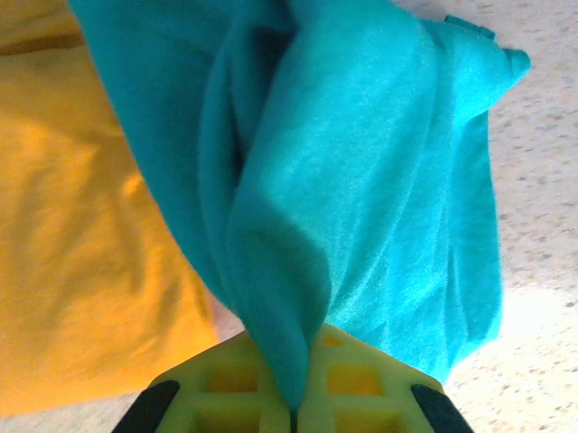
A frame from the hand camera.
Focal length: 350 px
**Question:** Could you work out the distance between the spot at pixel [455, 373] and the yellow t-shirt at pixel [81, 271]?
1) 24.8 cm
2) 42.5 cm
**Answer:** 1) 24.8 cm

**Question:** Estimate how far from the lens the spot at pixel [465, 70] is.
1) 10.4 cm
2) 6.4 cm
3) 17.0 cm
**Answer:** 3) 17.0 cm

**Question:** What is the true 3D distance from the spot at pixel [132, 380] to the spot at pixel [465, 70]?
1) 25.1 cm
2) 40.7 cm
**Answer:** 1) 25.1 cm

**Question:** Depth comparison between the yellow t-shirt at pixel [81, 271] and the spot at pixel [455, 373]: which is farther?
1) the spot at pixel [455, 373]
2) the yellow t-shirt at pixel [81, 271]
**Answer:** 1) the spot at pixel [455, 373]

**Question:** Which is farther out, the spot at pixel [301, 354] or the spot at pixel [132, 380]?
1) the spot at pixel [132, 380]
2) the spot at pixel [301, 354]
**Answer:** 1) the spot at pixel [132, 380]

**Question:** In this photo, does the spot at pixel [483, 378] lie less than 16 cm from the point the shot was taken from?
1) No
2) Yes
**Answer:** 1) No

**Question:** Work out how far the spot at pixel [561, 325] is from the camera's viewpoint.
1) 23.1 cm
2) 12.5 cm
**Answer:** 1) 23.1 cm

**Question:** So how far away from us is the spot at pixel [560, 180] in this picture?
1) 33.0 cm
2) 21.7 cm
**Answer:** 2) 21.7 cm

